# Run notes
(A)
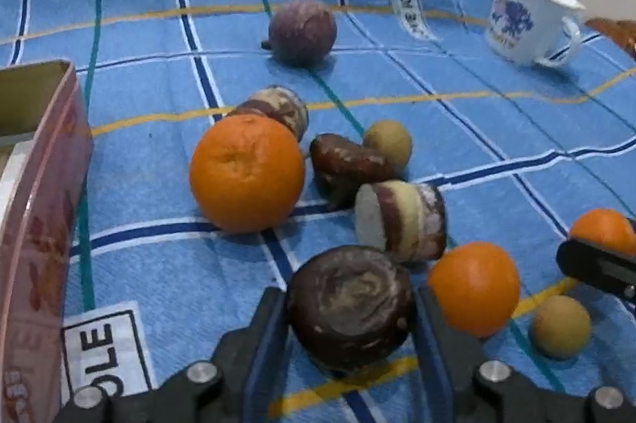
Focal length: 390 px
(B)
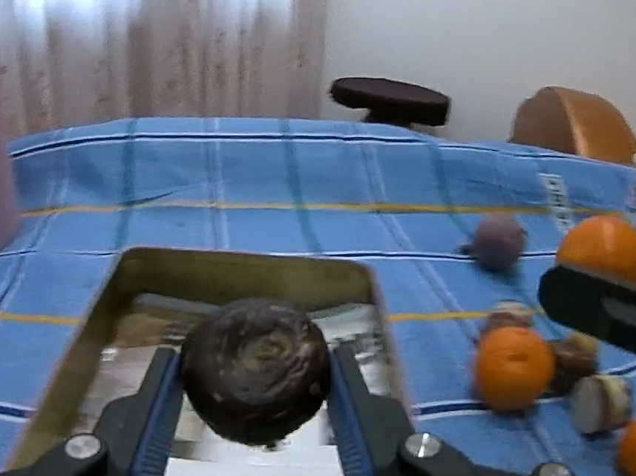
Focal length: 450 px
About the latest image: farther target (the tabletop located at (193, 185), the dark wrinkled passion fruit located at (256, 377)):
the tabletop
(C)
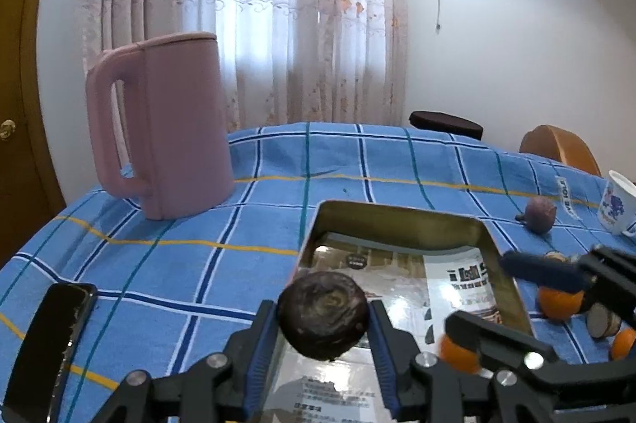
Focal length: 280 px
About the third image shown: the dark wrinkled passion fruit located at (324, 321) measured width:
38 mm
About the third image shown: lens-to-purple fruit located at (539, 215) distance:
266 mm
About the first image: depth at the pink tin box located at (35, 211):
99 mm
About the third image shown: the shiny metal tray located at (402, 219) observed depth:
232 mm
